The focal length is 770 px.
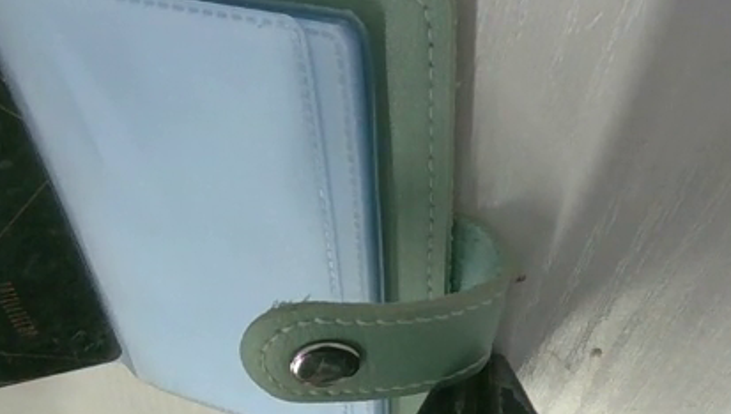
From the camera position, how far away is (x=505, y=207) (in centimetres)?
12.0

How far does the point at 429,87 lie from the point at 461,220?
0.03 meters

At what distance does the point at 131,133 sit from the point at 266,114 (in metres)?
0.03

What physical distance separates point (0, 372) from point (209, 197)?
72 mm

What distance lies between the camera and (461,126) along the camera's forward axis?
0.374 ft

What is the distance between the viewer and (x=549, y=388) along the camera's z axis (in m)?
0.14

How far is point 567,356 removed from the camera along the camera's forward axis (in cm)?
13.6

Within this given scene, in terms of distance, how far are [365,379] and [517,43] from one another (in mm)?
52

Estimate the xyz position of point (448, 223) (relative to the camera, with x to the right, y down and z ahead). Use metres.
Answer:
(0.013, 0.003, 0.119)

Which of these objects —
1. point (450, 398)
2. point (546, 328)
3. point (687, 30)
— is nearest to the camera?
point (687, 30)

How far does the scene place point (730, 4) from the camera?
0.09 metres

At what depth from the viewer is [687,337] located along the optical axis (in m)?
0.12

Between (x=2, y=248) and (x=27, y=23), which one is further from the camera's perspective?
(x=2, y=248)

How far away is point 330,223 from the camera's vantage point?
4.77 inches

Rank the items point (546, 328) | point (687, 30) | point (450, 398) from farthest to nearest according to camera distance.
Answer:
point (546, 328) > point (450, 398) > point (687, 30)

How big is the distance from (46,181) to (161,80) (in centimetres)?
3.9

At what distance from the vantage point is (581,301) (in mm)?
127

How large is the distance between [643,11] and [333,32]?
3.9cm

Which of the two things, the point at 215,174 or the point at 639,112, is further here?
the point at 215,174

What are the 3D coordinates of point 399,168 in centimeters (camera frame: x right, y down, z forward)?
(0.5, -0.5, 11.3)

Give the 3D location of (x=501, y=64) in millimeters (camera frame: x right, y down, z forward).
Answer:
(19, -19, 105)

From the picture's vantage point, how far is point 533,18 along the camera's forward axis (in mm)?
100
